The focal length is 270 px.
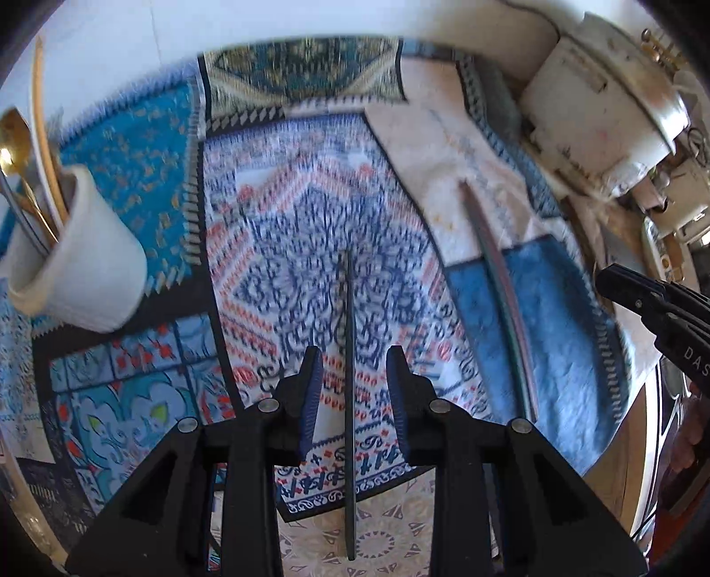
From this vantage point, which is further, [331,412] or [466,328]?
[466,328]

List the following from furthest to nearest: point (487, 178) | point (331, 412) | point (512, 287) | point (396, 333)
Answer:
point (487, 178) > point (512, 287) > point (396, 333) > point (331, 412)

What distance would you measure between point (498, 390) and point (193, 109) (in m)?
0.42

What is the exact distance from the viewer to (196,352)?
0.15 meters

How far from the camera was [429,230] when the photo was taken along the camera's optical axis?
8.49 inches

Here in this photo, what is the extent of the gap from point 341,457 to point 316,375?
90 millimetres

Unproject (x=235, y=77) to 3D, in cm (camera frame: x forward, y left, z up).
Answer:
(22.1, 13.7, 23.8)

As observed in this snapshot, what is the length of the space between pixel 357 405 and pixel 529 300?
7.15 inches

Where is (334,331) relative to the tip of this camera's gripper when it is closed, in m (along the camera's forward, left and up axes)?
(0.048, 0.014, 0.005)

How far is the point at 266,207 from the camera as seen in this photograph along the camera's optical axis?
197 millimetres

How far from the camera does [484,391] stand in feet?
0.60

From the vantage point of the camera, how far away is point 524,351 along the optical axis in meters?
0.20

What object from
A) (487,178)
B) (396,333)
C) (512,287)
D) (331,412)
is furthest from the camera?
(487,178)

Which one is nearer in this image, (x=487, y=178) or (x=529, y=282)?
(x=529, y=282)

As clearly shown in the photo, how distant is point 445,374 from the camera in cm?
18.3

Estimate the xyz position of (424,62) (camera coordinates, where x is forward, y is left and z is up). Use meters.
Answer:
(0.270, -0.094, 0.305)

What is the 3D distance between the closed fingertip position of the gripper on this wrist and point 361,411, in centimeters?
5.8

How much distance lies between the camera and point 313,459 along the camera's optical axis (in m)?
0.15

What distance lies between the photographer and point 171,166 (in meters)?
0.19

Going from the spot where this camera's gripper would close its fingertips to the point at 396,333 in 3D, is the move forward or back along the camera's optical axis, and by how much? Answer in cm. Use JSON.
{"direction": "forward", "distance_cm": 5.5}

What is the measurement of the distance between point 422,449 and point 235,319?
0.479 ft

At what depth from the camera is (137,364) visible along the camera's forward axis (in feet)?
0.46

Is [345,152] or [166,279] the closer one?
[166,279]

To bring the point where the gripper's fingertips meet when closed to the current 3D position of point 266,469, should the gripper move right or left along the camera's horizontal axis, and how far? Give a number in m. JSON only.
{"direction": "left", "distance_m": 0.022}

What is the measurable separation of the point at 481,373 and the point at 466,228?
12.7 centimetres

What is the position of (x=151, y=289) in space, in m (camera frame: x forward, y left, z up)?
(0.160, 0.150, -0.003)

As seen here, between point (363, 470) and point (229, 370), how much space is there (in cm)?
11.0
